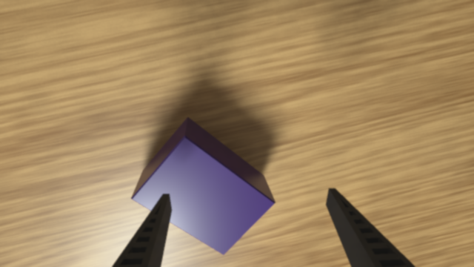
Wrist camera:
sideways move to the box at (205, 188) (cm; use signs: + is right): -2.3
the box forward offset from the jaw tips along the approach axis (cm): 2.1
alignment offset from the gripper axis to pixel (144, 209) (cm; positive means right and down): [-7.0, 5.0]
